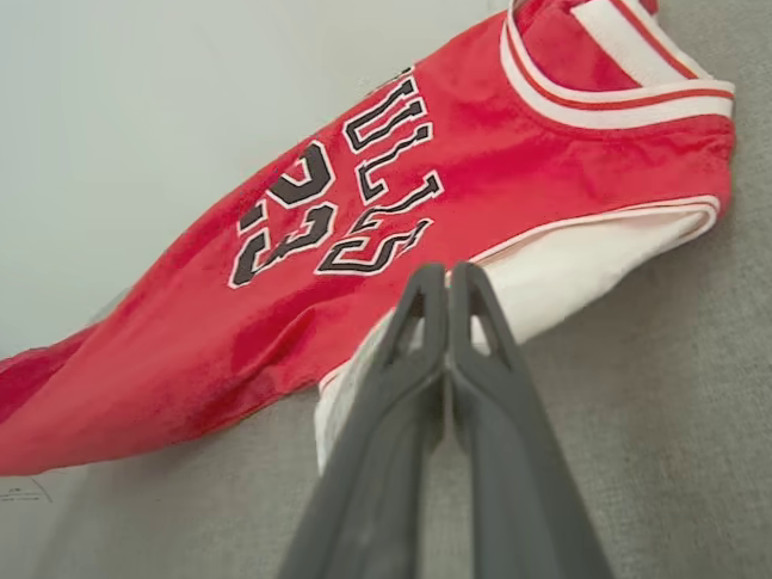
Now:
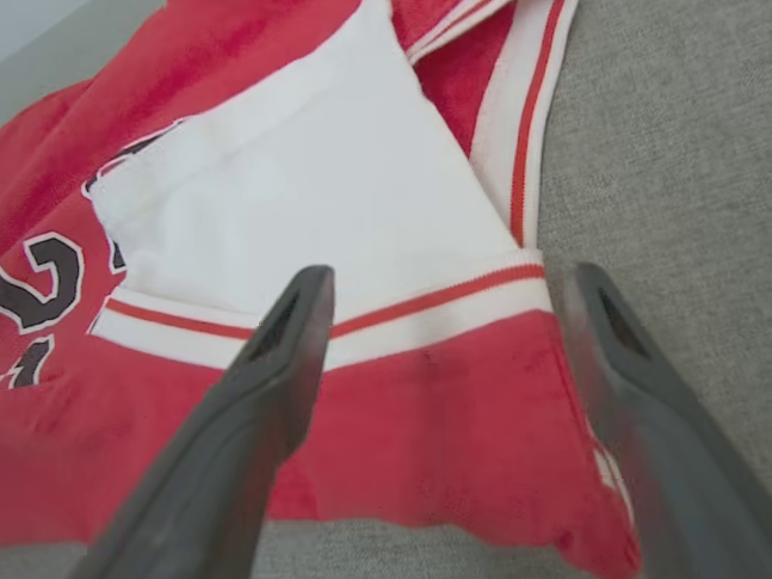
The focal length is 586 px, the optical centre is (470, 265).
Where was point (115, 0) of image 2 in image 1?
hidden
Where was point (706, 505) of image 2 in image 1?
on the gripper
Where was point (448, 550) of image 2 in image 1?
out of view
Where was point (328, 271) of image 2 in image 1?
on the gripper
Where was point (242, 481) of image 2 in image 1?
on the gripper
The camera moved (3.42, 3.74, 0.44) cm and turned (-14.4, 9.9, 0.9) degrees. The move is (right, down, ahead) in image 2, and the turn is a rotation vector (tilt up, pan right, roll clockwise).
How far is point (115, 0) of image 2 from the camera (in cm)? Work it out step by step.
In image 1: hidden, so can't triangulate
Depth by eye ≈ 37.4 cm
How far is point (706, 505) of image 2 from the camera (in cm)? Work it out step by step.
In image 1: it moves with the camera, so can't triangulate
Depth by eye ≈ 6.6 cm
